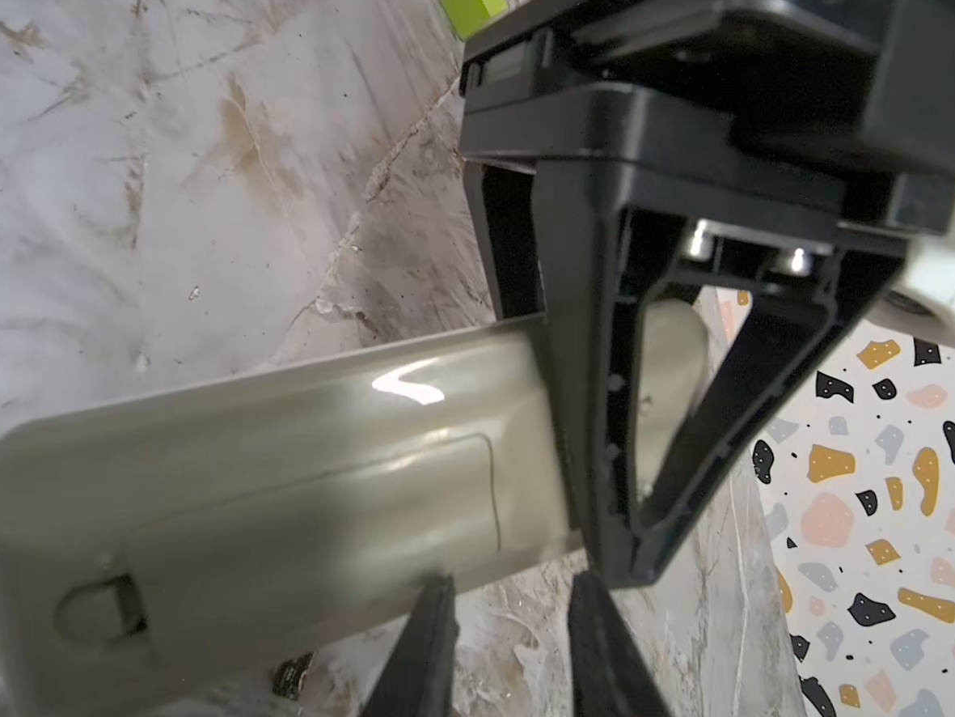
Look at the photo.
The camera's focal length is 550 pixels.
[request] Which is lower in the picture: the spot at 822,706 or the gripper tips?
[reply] the spot at 822,706
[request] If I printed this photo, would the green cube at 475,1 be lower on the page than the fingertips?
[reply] no
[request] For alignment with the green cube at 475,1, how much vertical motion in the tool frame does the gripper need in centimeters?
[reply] up: 8.4 cm
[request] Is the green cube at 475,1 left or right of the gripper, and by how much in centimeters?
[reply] left: 2.2 cm
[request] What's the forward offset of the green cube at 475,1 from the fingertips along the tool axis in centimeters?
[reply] approximately 36.0 cm
